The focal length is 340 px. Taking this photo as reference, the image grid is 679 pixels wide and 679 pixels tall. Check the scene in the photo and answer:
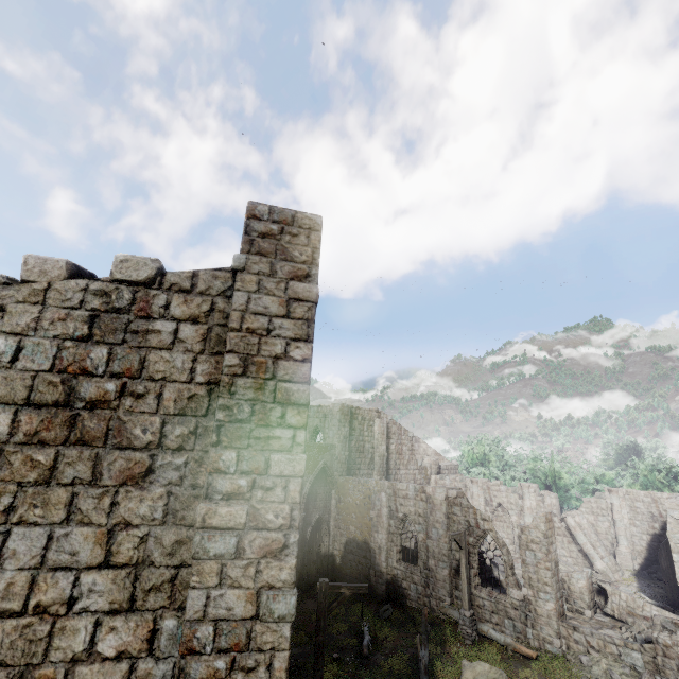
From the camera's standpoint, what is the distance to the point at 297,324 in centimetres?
537

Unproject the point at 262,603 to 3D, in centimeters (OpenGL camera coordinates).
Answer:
(-96, -329, -424)

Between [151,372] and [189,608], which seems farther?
[151,372]

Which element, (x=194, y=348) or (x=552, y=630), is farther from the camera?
(x=552, y=630)

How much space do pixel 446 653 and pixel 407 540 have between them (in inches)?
700

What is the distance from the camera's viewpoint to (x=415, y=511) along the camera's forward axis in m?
22.2

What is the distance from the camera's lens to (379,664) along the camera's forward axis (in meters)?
14.4

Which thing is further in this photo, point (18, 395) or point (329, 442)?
point (329, 442)

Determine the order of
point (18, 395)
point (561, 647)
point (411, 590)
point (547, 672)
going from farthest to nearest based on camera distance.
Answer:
point (411, 590) > point (561, 647) > point (547, 672) > point (18, 395)

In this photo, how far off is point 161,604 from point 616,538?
37.8m

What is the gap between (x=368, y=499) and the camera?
25.2 meters

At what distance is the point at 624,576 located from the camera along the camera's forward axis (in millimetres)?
24938

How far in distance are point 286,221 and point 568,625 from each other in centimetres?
2110

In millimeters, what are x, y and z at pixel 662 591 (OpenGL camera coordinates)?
(21648, -16885, -22750)

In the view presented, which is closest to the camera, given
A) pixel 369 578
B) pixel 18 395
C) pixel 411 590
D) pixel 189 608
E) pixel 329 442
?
pixel 189 608

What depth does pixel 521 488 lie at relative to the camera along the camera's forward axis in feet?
99.9

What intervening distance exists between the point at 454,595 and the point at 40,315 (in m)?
23.3

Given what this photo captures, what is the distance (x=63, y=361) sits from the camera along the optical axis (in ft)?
15.6

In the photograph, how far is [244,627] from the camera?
4.17 metres

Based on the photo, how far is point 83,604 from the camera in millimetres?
4109

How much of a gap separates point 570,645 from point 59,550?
20.8 metres

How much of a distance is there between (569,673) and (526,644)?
114 inches

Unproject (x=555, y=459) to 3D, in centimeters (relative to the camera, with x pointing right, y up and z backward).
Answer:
(2389, -1332, -3756)
